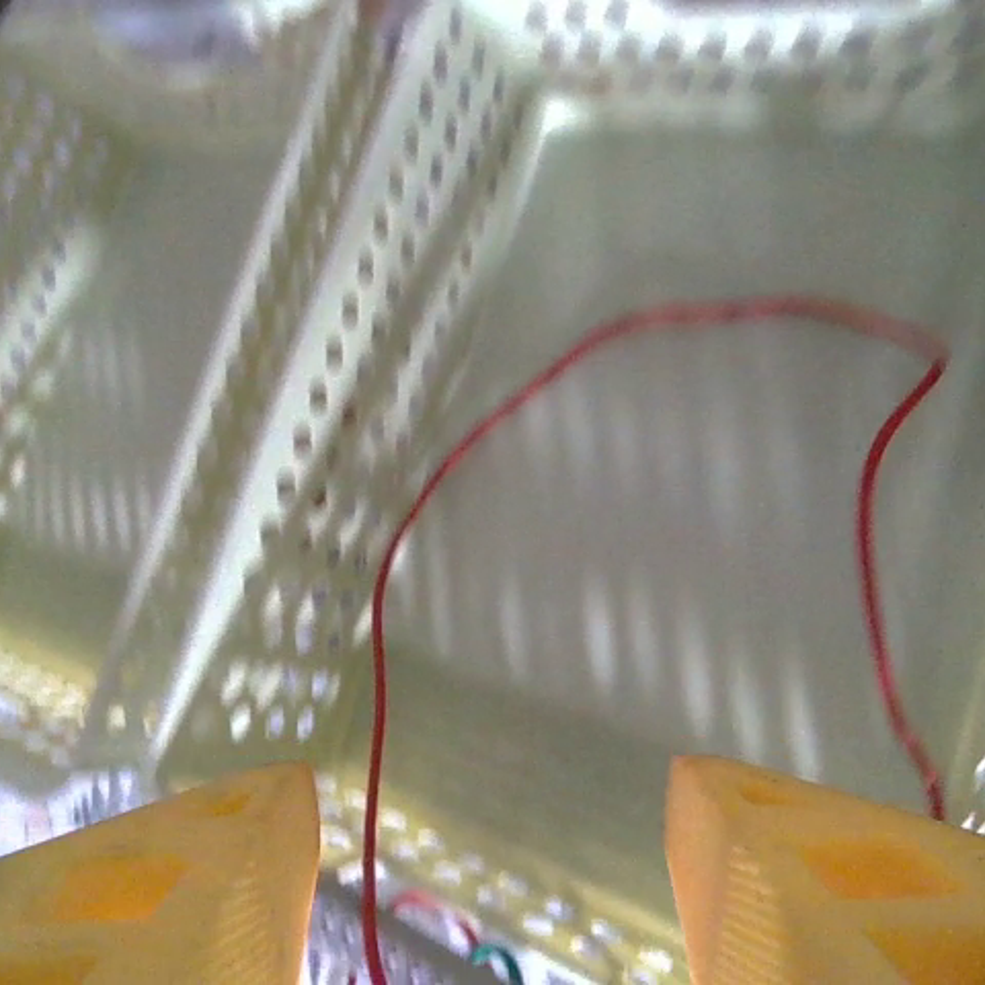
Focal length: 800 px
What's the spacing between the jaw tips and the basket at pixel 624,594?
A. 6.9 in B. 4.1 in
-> A
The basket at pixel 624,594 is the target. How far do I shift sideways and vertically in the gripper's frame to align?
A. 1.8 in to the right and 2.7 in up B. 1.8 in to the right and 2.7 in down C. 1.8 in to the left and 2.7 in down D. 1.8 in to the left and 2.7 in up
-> B
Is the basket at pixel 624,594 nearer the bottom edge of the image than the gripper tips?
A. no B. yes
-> A
